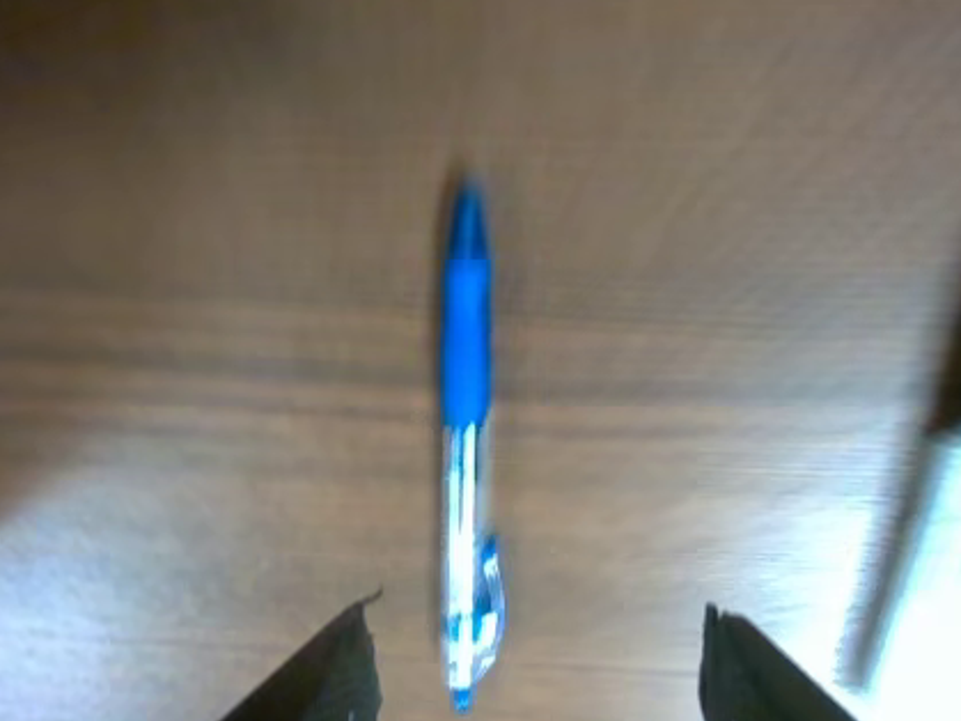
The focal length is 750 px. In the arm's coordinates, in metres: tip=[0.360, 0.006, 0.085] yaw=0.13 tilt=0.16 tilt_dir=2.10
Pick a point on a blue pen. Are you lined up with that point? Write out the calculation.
Blue pen: pixel (466, 359)
Where the gripper would land: (569, 411)
Error right in the image ≈ -0.024 m
Error up in the image ≈ 0.016 m
Image right, in the arm's axes = (cos(yaw), sin(yaw)) = (cos(0.13), sin(0.13)) = (0.992, 0.130)
Image up, in the arm's axes = (-sin(yaw), cos(yaw)) = (-0.130, 0.992)
Move = error right · image right + error up · image up = -0.024 · (0.992, 0.130) + 0.016 · (-0.130, 0.992) = (-0.026, 0.013) m
Goal = tip + move = (0.360, 0.006) + (-0.026, 0.013) = (0.334, 0.019) m
Length of the move = √((-0.026)² + 0.013²) = 0.029 m
Lined up (within 0.02 m)? 0.029 ≥ 0.02, so no
